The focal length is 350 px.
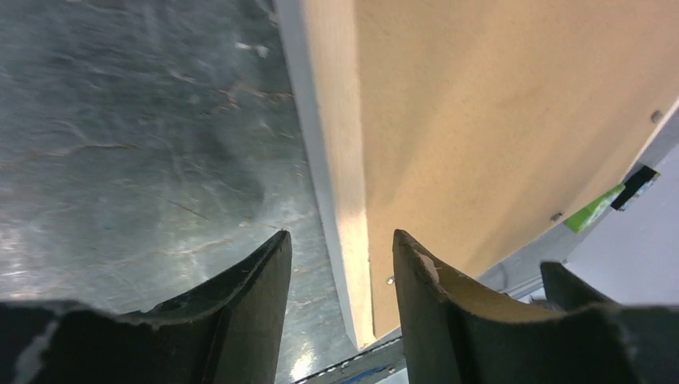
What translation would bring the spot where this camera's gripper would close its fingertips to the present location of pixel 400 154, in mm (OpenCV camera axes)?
(26, -36, 2)

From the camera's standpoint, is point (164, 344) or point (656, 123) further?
point (656, 123)

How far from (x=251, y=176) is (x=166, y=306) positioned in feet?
0.230

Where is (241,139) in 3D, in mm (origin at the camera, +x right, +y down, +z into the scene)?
(-37, -19, 123)

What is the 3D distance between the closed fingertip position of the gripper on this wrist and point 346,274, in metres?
0.053

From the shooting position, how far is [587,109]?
8.79 inches

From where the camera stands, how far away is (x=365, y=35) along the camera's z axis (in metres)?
0.107

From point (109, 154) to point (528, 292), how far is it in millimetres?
694

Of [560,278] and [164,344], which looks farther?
[560,278]

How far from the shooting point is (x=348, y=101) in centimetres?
12.0

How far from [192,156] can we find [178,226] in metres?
0.033

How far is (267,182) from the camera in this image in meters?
0.142

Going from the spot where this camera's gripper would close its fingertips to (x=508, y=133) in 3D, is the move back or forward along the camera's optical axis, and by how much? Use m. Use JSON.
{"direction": "forward", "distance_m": 0.039}

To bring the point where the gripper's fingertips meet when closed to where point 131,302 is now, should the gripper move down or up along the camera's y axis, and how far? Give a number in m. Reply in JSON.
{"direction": "down", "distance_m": 0.028}

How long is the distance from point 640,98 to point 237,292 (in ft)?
1.061

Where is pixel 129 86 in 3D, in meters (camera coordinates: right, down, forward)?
(-0.059, -0.029, 0.094)

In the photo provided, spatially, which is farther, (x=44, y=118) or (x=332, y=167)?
(x=332, y=167)

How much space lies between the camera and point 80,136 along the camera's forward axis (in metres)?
0.096

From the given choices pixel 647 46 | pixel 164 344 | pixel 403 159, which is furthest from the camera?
pixel 647 46

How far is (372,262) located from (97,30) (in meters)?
0.160

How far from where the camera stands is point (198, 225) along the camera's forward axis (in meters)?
0.139

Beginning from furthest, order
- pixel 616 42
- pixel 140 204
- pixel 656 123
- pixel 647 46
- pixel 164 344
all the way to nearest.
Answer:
pixel 656 123 → pixel 647 46 → pixel 616 42 → pixel 140 204 → pixel 164 344

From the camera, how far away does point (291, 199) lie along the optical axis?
0.515 feet

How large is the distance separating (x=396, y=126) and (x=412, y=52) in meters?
0.029

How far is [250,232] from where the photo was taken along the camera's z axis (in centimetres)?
15.7

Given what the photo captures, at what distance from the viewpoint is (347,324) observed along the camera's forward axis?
27.4 centimetres

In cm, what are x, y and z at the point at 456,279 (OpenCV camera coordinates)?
(2.9, 2.2, 9.0)
